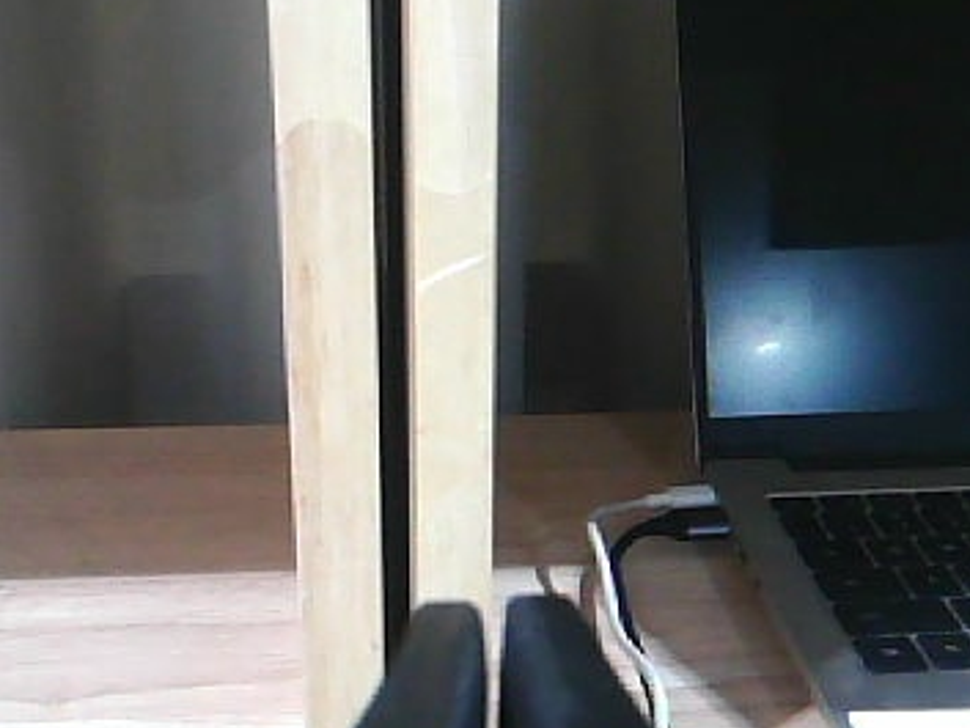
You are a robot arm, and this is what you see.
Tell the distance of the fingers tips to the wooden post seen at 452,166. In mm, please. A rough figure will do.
155
